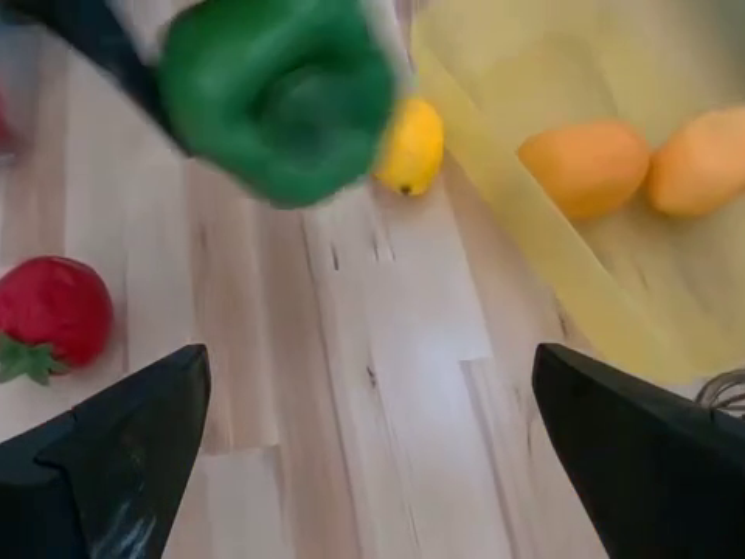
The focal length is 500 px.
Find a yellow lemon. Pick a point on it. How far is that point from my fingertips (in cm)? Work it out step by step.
Where the fingertips would meet: at (376, 369), depth ~ 10.9 cm
Yellow lemon: at (407, 165), depth ~ 30.8 cm
Forward = object depth - fingertip depth = 30.8 - 10.9 = 19.9 cm
Right of the fingertips ~ 3.8 cm
Down from the fingertips ~ -9.1 cm
Total distance = sqrt(forward**2 + right**2 + down**2) = sqrt(19.9**2 + 3.8**2 + (-9.1)**2) = 22.2 cm
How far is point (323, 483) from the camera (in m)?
0.277
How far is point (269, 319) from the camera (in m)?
0.313
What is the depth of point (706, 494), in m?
0.064
